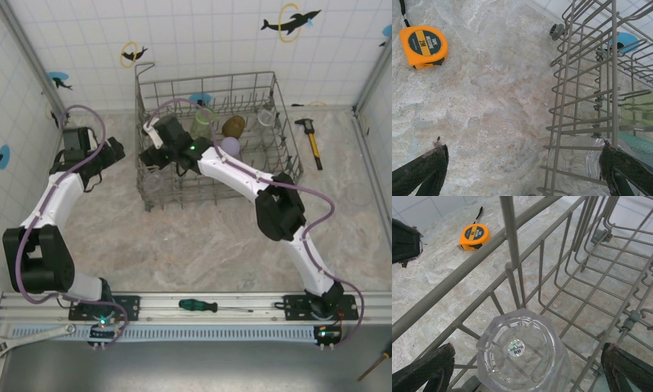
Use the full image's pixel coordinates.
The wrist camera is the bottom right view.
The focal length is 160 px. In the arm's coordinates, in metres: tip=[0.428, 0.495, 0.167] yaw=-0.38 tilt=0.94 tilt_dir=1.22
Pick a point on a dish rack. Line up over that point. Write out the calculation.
Dish rack: at (473, 258)
Spot straight below the gripper: (528, 357)
Gap right in the picture ~ -0.020 m
Gap up in the picture ~ 0.032 m
Picture right, in the arm's axes = (cos(yaw), sin(yaw)) = (cos(-0.38), sin(-0.38)) = (0.929, -0.371)
Picture up, in the arm's axes = (-sin(yaw), cos(yaw)) = (0.371, 0.929)
Move = gap right * picture right + gap up * picture up = -0.020 * (0.929, -0.371) + 0.032 * (0.371, 0.929) = (-0.007, 0.037) m
Target = tip + move = (0.428, 0.495) + (-0.007, 0.037) = (0.421, 0.532) m
Distance to move = sqrt((-0.007)**2 + 0.037**2) = 0.038 m
Lined up already (within 0.02 m)? 0.038 >= 0.02, so no
